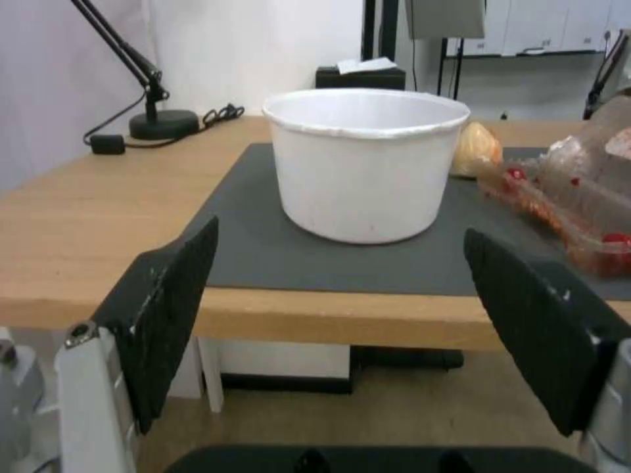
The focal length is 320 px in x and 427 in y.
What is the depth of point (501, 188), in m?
0.400
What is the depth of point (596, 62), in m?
2.725
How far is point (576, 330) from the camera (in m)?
0.075
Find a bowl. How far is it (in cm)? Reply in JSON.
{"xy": [365, 165], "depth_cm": 28.0}
